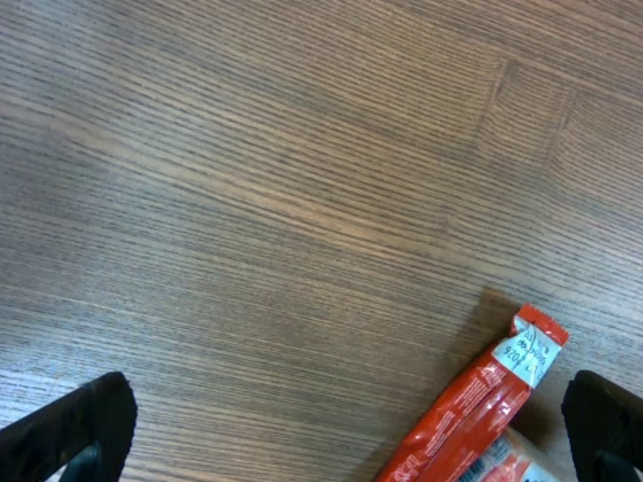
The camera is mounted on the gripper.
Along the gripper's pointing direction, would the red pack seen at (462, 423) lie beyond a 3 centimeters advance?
Yes
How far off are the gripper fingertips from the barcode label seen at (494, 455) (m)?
0.144 meters
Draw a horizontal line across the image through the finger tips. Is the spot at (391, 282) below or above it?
Above
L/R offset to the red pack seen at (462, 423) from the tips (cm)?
Right: 5.1 centimeters
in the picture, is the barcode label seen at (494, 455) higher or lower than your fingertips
Lower
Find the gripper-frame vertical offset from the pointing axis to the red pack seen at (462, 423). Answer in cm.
Down: 8.9 centimeters
